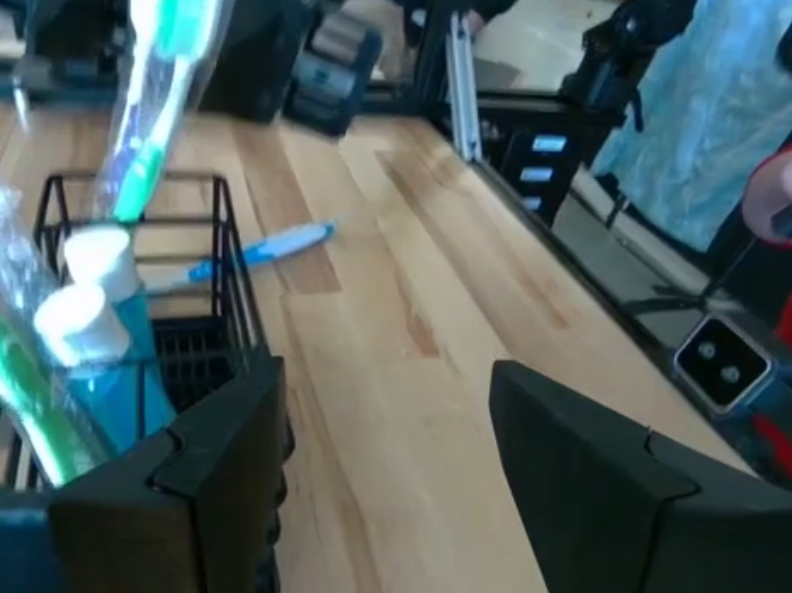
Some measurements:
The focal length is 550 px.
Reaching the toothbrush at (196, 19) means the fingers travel 0.053 m to the left, 0.078 m up and 0.086 m forward.
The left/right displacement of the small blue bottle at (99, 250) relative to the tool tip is 0.094 m to the left.
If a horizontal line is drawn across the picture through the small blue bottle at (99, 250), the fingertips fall below it.
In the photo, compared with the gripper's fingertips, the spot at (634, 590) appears lower.
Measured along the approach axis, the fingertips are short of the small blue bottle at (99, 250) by 0.088 m.
